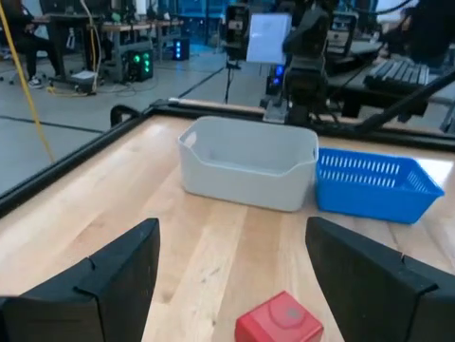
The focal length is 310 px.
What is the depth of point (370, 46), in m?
1.165
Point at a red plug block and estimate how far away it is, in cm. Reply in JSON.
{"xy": [280, 322], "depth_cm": 24.4}
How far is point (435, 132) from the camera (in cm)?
70.7
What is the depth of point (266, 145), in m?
0.525
